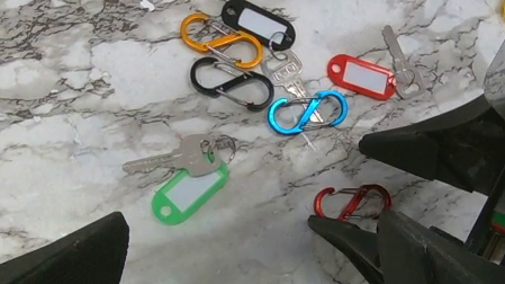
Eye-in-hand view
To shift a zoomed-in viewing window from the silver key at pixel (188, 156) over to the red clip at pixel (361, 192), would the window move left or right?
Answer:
right
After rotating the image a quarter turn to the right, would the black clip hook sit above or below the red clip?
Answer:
above
